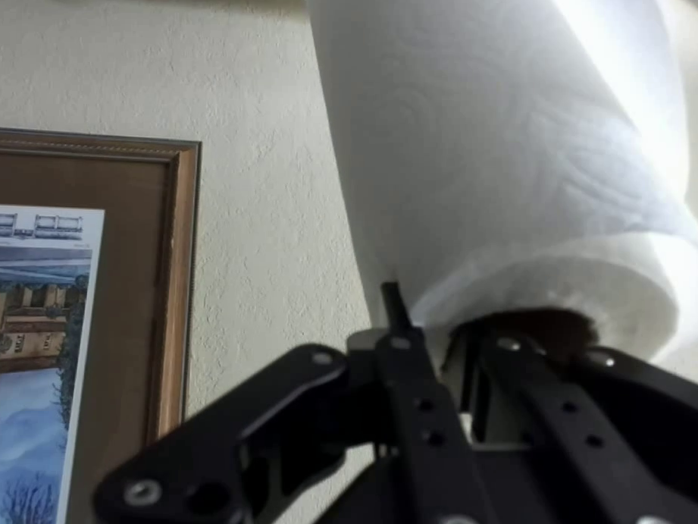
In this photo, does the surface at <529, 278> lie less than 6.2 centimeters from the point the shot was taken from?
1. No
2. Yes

1

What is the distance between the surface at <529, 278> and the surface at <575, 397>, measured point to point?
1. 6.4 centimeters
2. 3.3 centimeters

2

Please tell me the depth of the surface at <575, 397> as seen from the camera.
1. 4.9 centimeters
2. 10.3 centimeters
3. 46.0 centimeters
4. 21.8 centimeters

2

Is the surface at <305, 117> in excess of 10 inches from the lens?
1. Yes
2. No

1

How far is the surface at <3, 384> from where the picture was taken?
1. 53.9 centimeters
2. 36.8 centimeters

1

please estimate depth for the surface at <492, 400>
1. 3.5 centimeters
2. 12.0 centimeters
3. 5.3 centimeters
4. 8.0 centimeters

2

